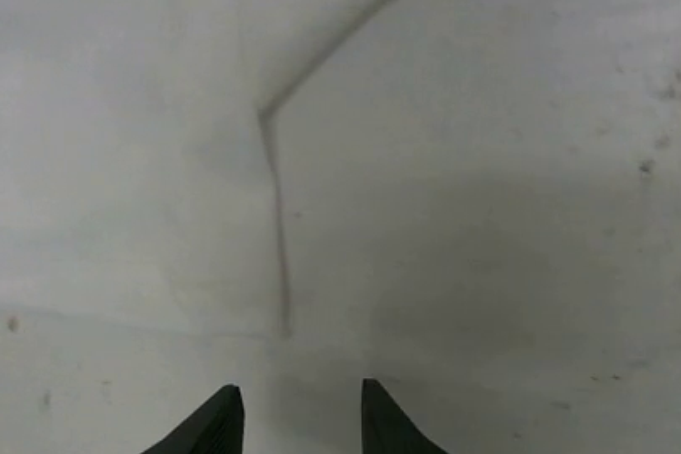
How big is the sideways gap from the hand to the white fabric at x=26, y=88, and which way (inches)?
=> Left by 3.2 inches.
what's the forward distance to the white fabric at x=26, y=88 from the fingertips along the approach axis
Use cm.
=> 9.3 centimetres.
